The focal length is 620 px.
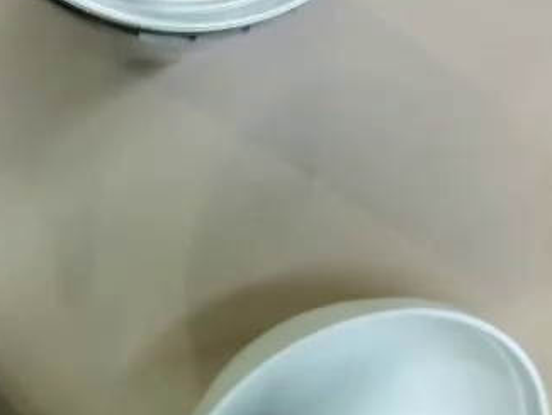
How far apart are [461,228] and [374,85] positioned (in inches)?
2.17

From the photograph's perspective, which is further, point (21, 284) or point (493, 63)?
point (493, 63)

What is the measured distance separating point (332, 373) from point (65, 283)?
8.6 centimetres

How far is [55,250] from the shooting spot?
0.542 ft

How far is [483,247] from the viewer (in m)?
0.201

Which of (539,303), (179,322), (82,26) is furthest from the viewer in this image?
(539,303)

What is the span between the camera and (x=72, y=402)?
0.571 feet

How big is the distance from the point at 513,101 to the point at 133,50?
0.123m

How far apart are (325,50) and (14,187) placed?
97 mm

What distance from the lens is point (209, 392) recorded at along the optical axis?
17.2 centimetres

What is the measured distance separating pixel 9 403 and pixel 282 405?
0.085 m

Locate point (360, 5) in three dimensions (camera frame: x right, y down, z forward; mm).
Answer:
(26, -60, 176)

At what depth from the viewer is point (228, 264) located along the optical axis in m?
0.179

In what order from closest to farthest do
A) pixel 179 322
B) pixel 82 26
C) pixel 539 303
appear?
1. pixel 82 26
2. pixel 179 322
3. pixel 539 303

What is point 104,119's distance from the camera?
16.3 cm

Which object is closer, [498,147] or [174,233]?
[174,233]

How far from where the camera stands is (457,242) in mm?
198

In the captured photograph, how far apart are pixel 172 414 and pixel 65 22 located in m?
0.121

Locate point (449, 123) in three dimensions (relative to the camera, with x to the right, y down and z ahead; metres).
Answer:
(0.055, -0.027, 0.190)

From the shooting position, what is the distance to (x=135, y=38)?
164mm

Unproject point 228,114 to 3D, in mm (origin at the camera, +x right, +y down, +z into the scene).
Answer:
(-13, -26, 172)

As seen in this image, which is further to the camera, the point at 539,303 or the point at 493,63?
the point at 539,303

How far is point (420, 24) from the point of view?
0.182 m
